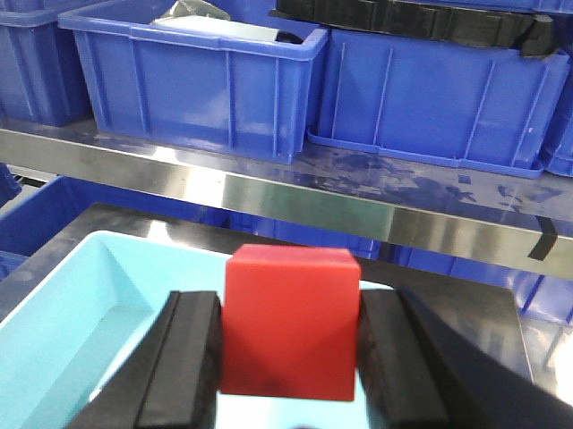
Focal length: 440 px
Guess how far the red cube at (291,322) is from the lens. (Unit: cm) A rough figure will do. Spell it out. Eleven centimetres.
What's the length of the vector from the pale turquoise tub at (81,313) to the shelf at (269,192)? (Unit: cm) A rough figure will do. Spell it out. Twenty-five centimetres.
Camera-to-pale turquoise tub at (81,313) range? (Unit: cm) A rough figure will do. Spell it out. Forty-five centimetres.
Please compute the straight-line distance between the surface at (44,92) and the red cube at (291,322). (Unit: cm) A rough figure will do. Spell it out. Sixty-seven centimetres.
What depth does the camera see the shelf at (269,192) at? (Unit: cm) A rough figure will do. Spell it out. Fifty-eight centimetres.
